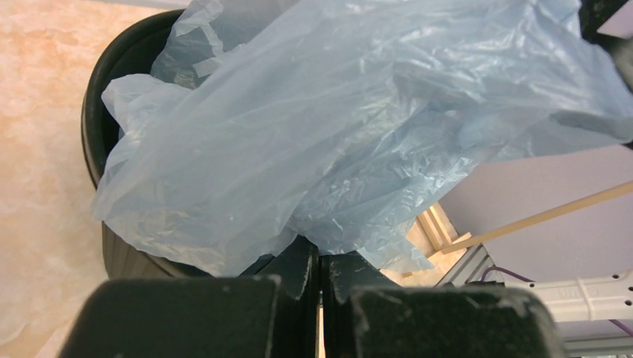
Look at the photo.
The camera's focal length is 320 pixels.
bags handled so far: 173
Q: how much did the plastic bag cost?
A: i can't tell the bag's price from a photo.
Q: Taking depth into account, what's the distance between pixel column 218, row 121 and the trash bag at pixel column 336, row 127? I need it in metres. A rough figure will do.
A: 0.04 m
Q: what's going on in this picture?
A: a thin, pale bluish plastic bag hangs over a dark round bin, with dark gripper fingers at the bottom edge and some light wooden pieces off to the right.
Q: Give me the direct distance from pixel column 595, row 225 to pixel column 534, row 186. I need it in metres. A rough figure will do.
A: 0.14 m
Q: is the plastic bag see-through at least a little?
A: yes, it's a bit see-through
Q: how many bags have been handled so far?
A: 173 bags
